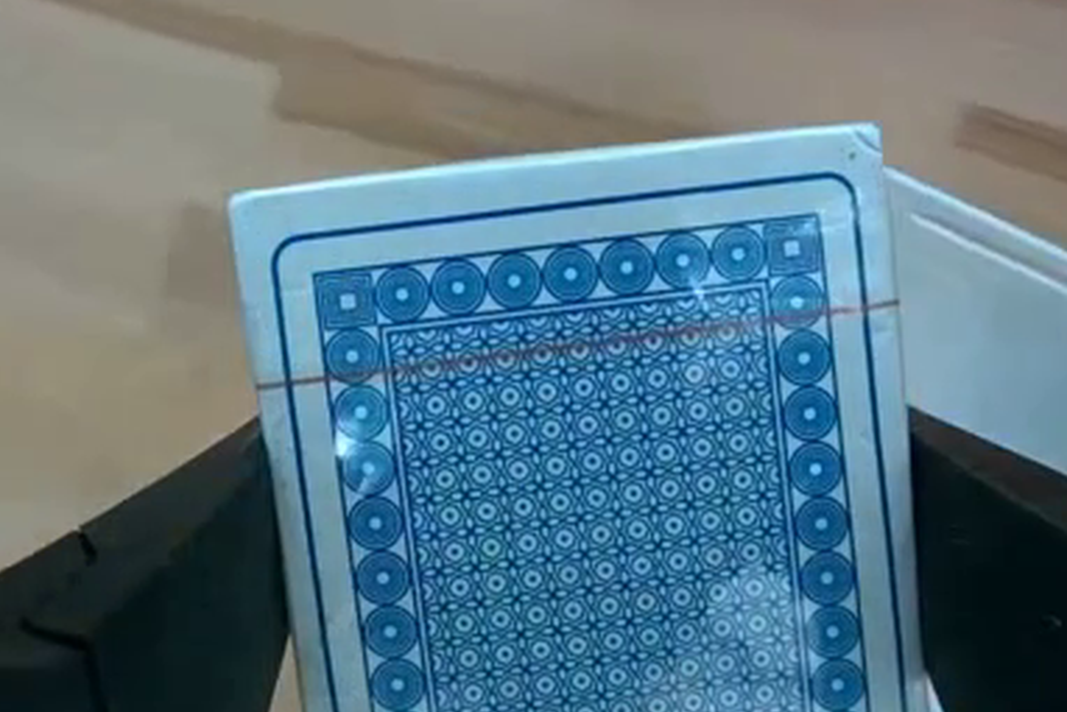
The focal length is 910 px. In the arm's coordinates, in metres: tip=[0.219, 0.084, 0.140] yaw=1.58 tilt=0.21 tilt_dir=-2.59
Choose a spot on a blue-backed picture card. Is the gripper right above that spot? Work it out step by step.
Blue-backed picture card: pixel (571, 339)
Spot straight below the gripper: (608, 457)
Gap right in the picture ≈ -0.004 m
Gap up in the picture ≈ 0.018 m
Picture right, in the arm's axes = (cos(yaw), sin(yaw)) = (cos(1.58), sin(1.58)) = (-0.009, 1.000)
Picture up, in the arm's axes = (-sin(yaw), cos(yaw)) = (-1.000, -0.009)
Move = gap right · picture right + gap up · picture up = -0.004 · (-0.009, 1.000) + 0.018 · (-1.000, -0.009) = (-0.018, -0.004) m
Target = tip + move = (0.219, 0.084) + (-0.018, -0.004) = (0.201, 0.080) m
Distance to move = √((-0.018)² + (-0.004)²) = 0.018 m
Lined up (within 0.02 m)? 0.018 < 0.02, so yes
